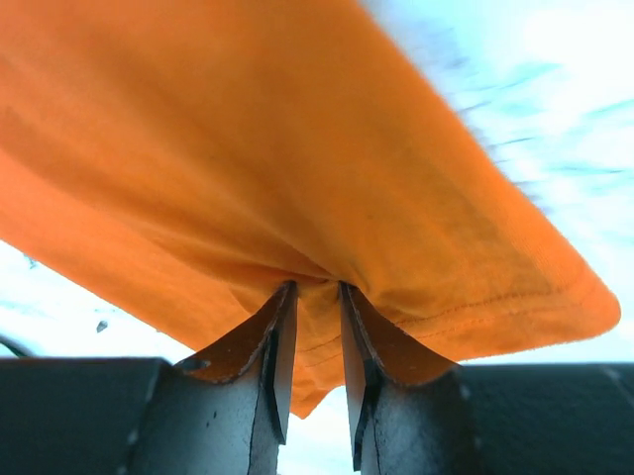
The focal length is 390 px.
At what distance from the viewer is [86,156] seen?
0.13 meters

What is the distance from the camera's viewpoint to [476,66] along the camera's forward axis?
0.269 feet

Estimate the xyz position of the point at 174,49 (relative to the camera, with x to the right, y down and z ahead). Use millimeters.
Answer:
(-36, -46, 93)

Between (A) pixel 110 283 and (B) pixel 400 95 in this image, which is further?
(A) pixel 110 283

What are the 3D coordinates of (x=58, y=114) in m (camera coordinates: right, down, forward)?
(-0.081, -0.038, 0.117)

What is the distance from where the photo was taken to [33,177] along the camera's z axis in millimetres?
143

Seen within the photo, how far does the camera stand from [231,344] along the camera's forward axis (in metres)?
0.09

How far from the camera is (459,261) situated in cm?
12.0

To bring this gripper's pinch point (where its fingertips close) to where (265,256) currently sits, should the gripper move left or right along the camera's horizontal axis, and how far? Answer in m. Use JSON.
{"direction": "left", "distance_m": 0.018}

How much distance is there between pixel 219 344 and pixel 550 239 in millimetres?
92

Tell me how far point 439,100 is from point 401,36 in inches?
0.66

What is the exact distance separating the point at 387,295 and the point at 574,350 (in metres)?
0.08

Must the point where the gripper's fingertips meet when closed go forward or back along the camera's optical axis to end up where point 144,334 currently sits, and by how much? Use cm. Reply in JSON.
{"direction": "forward", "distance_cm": 9.6}

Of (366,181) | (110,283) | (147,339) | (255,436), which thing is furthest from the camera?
(147,339)

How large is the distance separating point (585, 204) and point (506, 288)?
0.03 m

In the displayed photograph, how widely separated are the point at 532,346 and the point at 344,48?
120mm

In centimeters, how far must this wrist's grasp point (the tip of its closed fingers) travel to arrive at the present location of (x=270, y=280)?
1.8

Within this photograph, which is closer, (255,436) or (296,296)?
(255,436)

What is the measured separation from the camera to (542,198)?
0.333 ft

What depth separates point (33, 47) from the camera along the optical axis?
0.337 ft

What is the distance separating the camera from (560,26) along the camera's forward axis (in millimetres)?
73

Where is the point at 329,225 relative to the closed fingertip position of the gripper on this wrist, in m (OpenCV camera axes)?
(0.004, -0.023, -0.028)

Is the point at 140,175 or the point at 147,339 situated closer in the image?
the point at 140,175

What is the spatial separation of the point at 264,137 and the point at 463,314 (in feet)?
0.29

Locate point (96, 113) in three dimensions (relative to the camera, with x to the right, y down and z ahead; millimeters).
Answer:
(-67, -37, 113)

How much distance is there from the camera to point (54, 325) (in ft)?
0.90

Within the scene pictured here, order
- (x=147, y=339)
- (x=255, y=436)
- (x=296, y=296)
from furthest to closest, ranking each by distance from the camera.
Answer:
(x=147, y=339) → (x=296, y=296) → (x=255, y=436)
